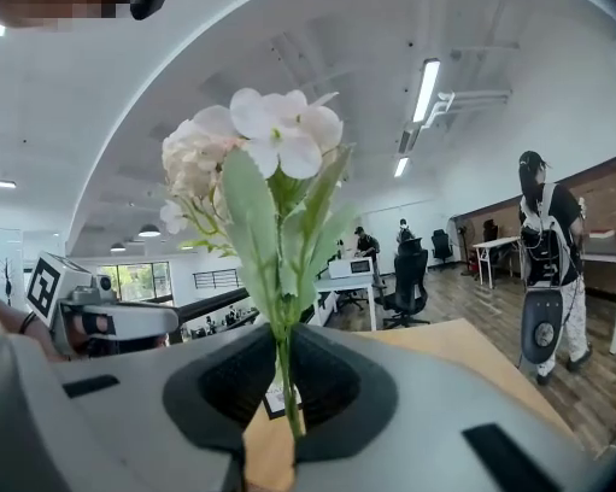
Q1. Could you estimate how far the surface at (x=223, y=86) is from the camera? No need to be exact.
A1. 6 feet.

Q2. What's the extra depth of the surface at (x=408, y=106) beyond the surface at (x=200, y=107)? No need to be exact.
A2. 2 feet.

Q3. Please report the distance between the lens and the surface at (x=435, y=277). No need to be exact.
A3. 14 feet.

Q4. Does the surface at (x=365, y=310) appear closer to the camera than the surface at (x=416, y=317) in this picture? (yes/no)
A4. No.

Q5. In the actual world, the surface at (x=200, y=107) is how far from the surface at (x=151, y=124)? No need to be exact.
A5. 6 feet.

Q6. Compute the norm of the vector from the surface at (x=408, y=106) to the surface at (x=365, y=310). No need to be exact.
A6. 12 feet.

